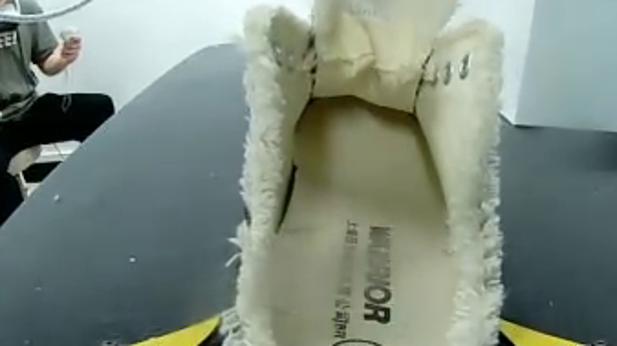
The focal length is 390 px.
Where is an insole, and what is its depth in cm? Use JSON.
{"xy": [363, 284], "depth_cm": 12.3}
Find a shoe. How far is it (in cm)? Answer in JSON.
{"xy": [363, 323], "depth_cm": 11.0}
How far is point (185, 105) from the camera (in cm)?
34.1
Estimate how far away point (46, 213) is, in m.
0.18
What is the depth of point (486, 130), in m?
0.11
